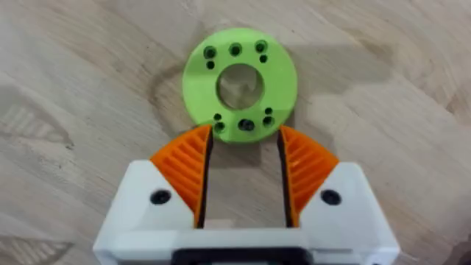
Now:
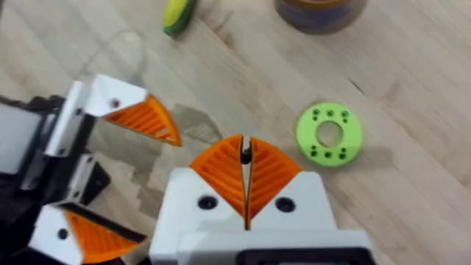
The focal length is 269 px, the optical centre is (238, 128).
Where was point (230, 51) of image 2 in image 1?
out of view
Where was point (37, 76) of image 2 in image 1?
out of view
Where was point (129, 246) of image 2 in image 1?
out of view
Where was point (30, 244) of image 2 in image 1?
out of view
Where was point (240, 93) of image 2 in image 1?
[63, 35]
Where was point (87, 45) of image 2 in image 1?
out of view
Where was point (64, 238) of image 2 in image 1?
out of view
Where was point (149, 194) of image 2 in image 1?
out of view
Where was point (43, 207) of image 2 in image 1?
out of view
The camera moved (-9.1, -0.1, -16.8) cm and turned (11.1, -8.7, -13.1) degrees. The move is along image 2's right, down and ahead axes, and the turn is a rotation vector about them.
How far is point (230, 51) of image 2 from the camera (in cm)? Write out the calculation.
In image 1: out of view, so can't triangulate
Estimated depth ~ 41.4 cm
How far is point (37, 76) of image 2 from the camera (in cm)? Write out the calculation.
In image 1: out of view, so can't triangulate
Estimated depth ~ 47.2 cm
